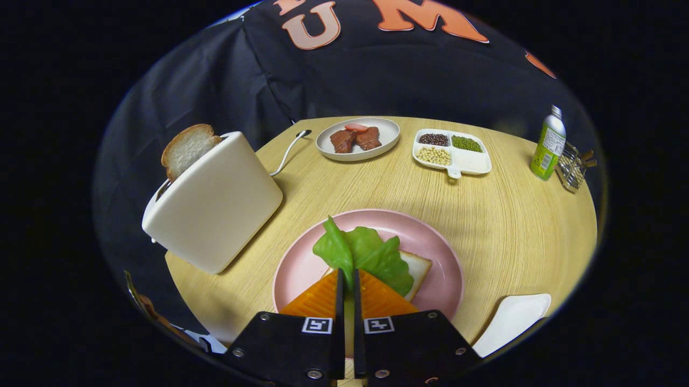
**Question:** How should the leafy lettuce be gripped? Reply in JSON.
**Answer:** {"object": "lettuce", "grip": "gentle", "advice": "Pinch lightly so the leaves don't tear or get crushed."}

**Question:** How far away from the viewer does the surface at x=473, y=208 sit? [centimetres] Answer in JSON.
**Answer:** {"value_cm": 21.3}

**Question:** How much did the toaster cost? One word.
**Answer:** Unknown

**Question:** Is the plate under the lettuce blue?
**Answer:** No, it's pink.

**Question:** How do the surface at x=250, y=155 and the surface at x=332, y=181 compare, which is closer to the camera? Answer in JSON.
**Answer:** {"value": "surface at x=250, y=155"}

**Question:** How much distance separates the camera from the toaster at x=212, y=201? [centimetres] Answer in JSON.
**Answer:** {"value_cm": 17.9}

